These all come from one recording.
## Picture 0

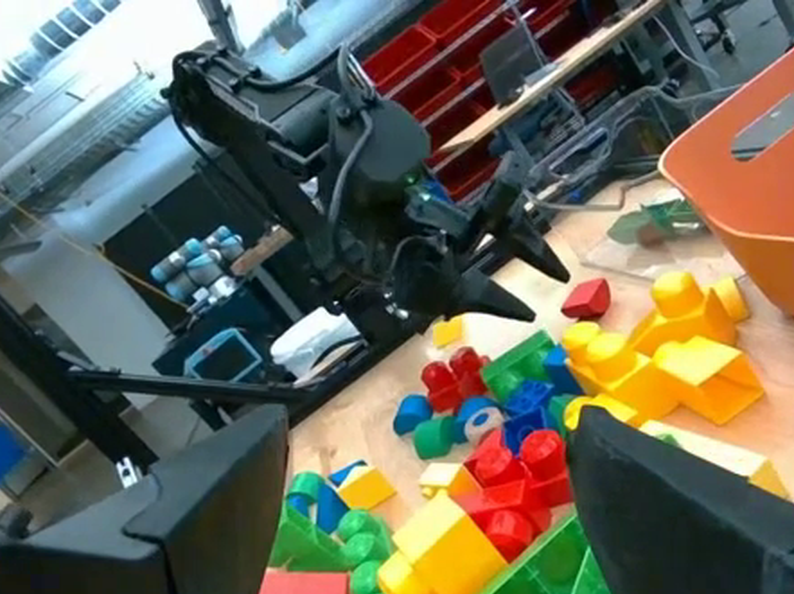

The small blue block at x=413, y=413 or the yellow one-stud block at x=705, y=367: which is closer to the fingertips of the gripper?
The yellow one-stud block.

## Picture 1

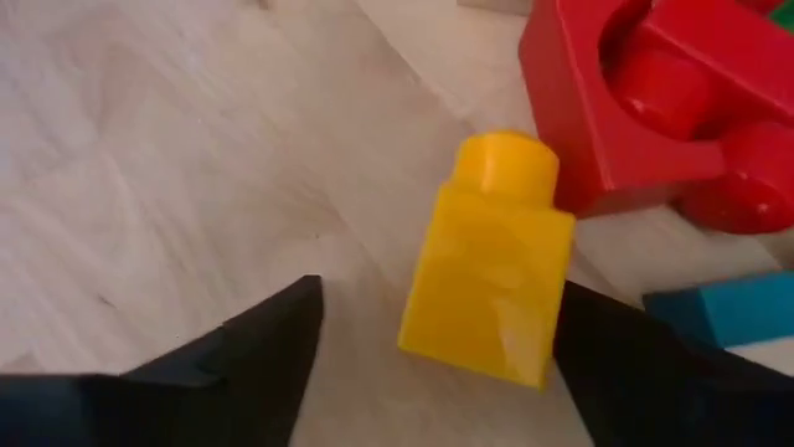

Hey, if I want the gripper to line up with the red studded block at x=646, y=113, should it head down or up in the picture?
Up.

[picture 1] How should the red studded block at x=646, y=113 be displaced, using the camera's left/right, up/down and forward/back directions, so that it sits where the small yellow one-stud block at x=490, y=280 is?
Left by 0.038m / down by 0.037m / back by 0.009m.

